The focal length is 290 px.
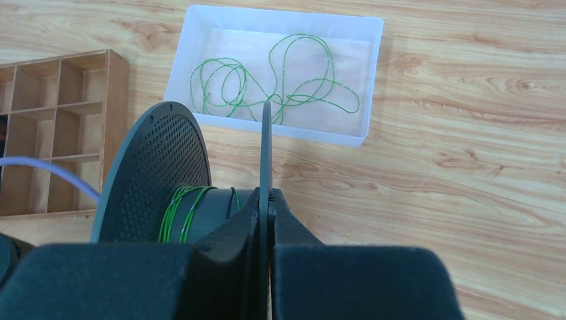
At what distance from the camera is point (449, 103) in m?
0.409

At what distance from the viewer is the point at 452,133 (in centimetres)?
40.1

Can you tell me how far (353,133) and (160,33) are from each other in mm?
377

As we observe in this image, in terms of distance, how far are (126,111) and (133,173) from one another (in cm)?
40.8

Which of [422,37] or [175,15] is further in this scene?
[175,15]

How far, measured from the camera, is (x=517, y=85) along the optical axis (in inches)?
15.71

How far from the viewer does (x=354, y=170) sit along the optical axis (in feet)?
1.353

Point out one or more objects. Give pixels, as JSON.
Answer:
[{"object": "clear tray", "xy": [280, 13]}]

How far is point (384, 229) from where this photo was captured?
0.392 m

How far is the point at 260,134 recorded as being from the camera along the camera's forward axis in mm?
445

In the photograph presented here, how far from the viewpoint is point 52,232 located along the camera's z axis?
0.466 metres

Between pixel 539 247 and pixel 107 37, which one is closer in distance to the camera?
pixel 539 247

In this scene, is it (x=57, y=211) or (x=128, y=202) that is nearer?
(x=128, y=202)

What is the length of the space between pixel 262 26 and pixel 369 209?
325 millimetres

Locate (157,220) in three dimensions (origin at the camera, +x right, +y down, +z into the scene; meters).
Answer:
(-0.068, 0.035, 0.158)

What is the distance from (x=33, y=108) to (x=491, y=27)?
0.721 meters

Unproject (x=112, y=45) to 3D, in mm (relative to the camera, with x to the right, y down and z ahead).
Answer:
(-303, -205, 514)

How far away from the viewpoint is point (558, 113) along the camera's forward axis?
0.385 metres
